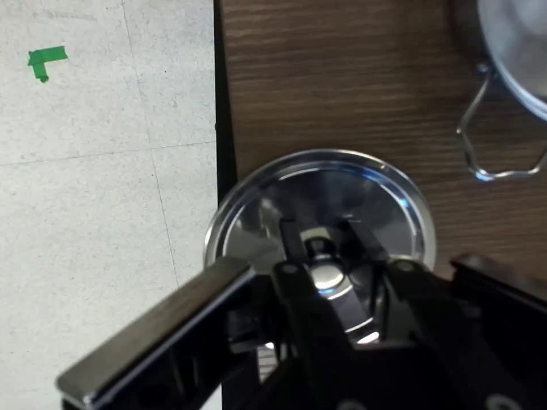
The additional distance from the camera to the lid near <321, 184>, beyond the knob near <327, 276>, is thirty-six millimetres.
Of the point at <389, 106> and the point at <72, 338>, the shallower in depth is the point at <389, 106>.
The pot handle near <480, 170> and the lid near <321, 184> are sixty-three millimetres apart.
From the look of it, the pot handle near <480, 170> is one hundred sixty-seven millimetres from the camera.
The range from the camera to the point at <109, 135> is eight hundred fifty-five millimetres.
Out of the point at <206, 59> and the point at <145, 308>, the one further from the camera is the point at <145, 308>.
The distance from the knob near <327, 276> to the point at <72, 338> is one thousand eighty-one millimetres.
